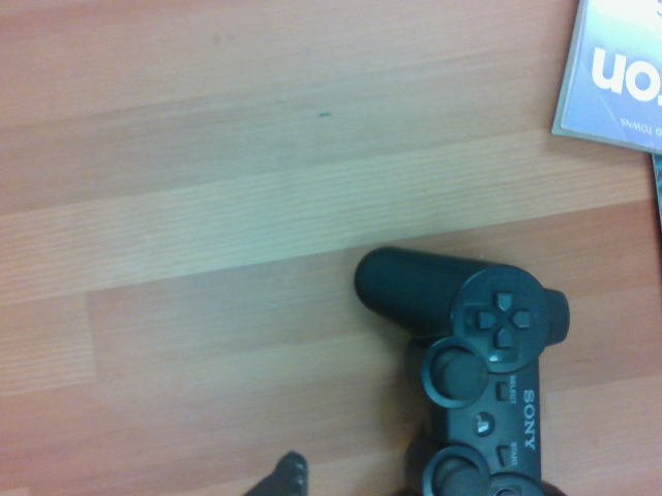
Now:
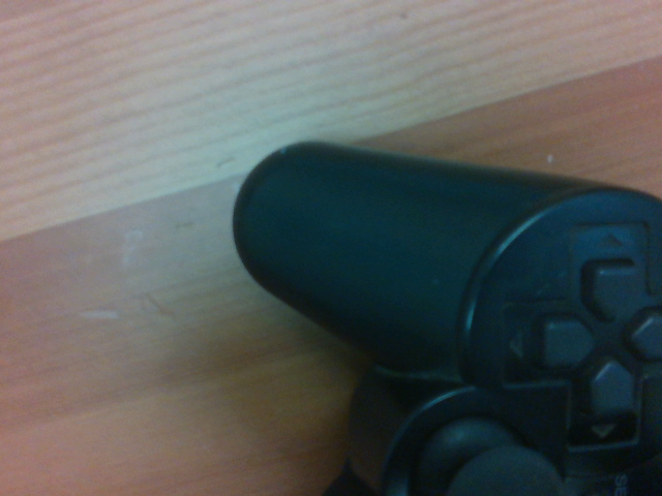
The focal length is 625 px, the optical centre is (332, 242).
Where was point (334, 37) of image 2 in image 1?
[394, 196]
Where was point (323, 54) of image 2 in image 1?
[389, 202]
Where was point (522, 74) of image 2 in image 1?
[472, 220]
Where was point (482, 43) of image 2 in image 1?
[456, 205]
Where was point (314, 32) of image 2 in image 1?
[386, 193]
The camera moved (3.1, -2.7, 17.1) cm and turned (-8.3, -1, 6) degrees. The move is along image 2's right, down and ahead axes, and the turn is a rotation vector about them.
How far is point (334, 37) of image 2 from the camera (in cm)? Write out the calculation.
In image 1: (394, 196)
Lens distortion: small
With the camera's turn undone = (394, 196) rotated by (8.3, 1, -6) degrees = (396, 96)
Shift in x = 396 − 334 = 62 px
Pixels from centre = 396 − 332 = 64 px
Depth = (focal length × move right − pixels from centre × move ahead) / shift = (625 × 3.1 − 64 × 17.1) / 62 = (1937.5 − 1094.4) / 62 = 843.1 / 62 = 13.6 cm
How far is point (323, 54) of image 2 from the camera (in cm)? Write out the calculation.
In image 1: (389, 202)
Lens distortion: small
With the camera's turn undone = (389, 202) rotated by (8.3, 1, -6) degrees = (392, 103)
Shift in x = 392 − 323 = 69 px
Pixels from centre = 392 − 332 = 60 px
Depth = (focal length × move right − pixels from centre × move ahead) / shift = (625 × 3.1 − 60 × 17.1) / 69 = (1937.5 − 1026) / 69 = 911.5 / 69 = 13.2 cm
